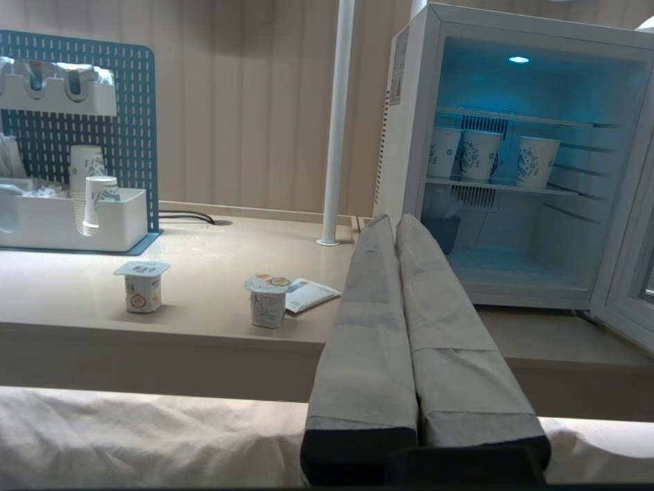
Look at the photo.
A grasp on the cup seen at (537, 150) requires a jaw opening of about 6.1 centimeters.
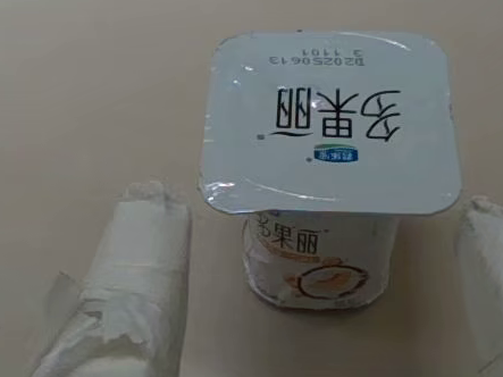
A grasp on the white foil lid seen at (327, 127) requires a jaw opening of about 6.3 centimeters.
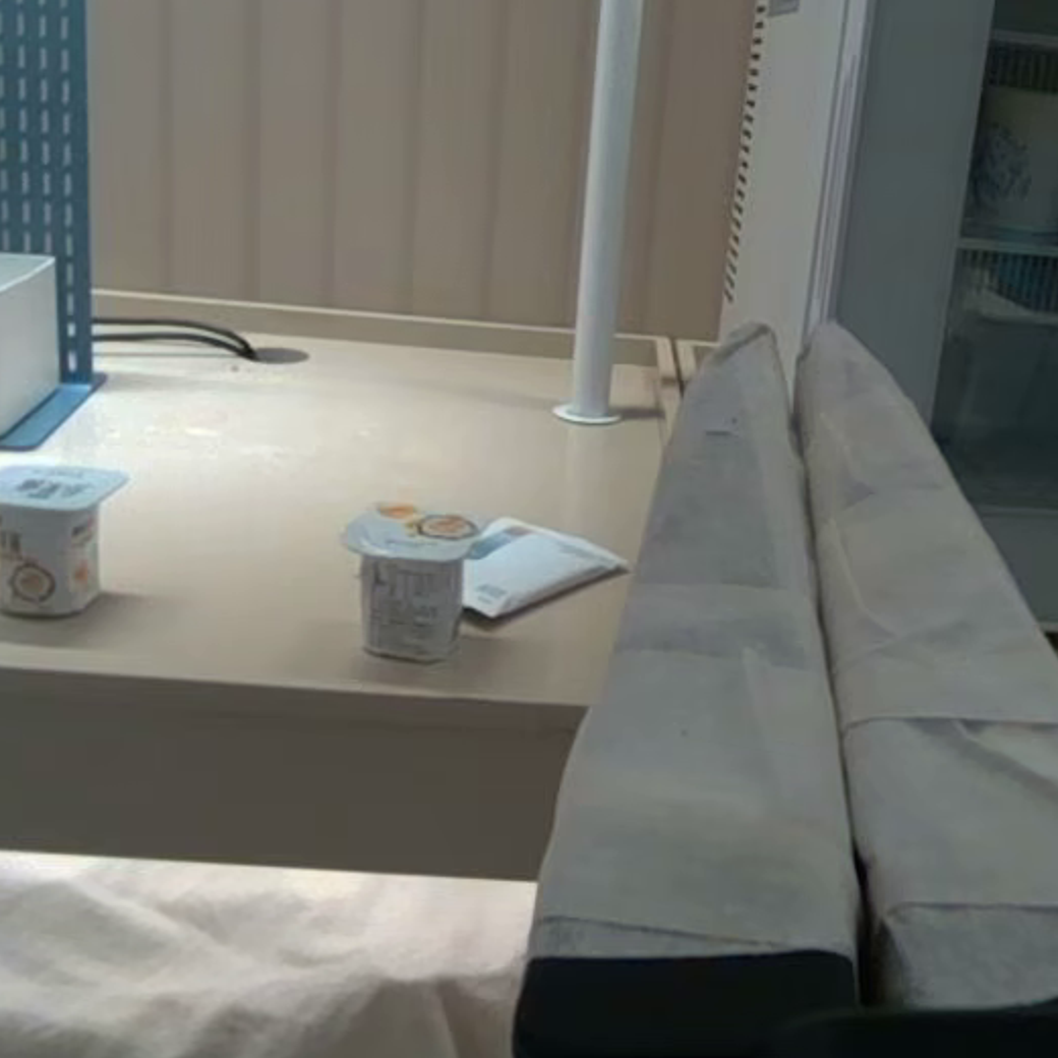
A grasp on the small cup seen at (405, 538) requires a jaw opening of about 5.0 centimeters.
